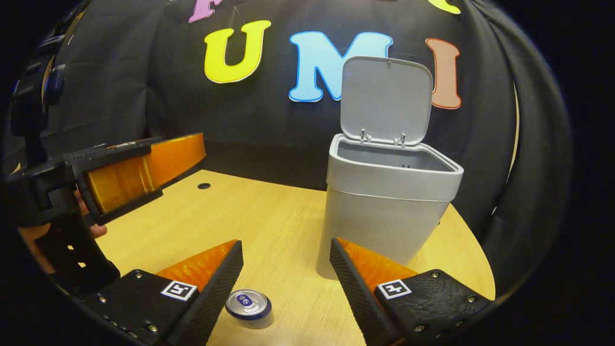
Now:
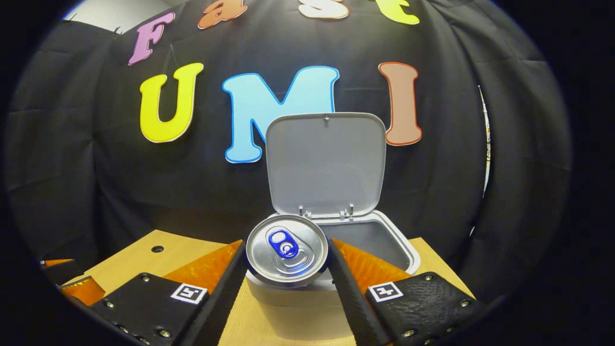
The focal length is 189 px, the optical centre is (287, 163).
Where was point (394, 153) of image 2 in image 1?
[437, 113]
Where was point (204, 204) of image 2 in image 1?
[260, 142]
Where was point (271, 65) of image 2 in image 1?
[332, 27]
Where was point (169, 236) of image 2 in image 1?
[215, 175]
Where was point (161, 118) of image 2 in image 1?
[228, 62]
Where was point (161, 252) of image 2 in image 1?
[207, 189]
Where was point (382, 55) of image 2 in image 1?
[429, 33]
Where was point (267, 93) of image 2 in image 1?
[330, 48]
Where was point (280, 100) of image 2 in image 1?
[341, 54]
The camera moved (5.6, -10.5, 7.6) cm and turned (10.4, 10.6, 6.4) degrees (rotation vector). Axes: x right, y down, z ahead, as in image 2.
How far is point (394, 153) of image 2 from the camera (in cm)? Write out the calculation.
Same point in image 1: (437, 113)
Lens distortion: too large to triangulate
Depth ≈ 52.0 cm
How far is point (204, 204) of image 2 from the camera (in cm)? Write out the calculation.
Same point in image 1: (260, 142)
Lens distortion: too large to triangulate
Depth ≈ 59.9 cm
